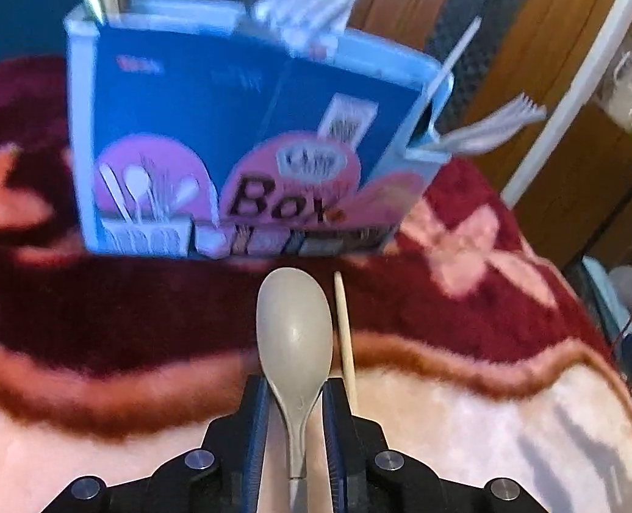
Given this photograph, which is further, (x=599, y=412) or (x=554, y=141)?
(x=554, y=141)

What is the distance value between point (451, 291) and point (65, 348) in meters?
0.22

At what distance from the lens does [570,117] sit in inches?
44.63

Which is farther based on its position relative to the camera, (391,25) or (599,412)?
(391,25)

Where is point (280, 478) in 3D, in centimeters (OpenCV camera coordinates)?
(-1.2, 8.0, 11.9)

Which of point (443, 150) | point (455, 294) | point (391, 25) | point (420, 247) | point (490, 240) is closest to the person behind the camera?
point (443, 150)

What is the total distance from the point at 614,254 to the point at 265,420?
0.85 meters

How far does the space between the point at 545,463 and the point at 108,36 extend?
0.893ft

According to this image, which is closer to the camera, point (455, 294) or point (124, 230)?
point (124, 230)

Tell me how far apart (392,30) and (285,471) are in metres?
1.46

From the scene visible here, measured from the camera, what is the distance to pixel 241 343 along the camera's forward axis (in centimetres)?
15.4

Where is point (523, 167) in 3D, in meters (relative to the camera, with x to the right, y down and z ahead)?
(0.862, -0.386, 1.374)

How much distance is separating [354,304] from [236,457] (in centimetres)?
12.4

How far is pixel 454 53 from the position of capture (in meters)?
0.19

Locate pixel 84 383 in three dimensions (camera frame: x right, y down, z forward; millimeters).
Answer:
(-86, 46, 115)

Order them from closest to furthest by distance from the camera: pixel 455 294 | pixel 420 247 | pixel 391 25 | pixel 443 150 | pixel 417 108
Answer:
1. pixel 417 108
2. pixel 443 150
3. pixel 455 294
4. pixel 420 247
5. pixel 391 25

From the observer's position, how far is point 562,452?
6.47 inches

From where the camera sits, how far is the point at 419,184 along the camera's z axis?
197 mm

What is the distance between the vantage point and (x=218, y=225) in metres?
0.17

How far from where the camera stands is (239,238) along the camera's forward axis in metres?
0.18

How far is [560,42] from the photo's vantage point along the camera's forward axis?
1.03 meters

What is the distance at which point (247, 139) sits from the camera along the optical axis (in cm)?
13.6

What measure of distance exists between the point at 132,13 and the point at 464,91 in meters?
1.44
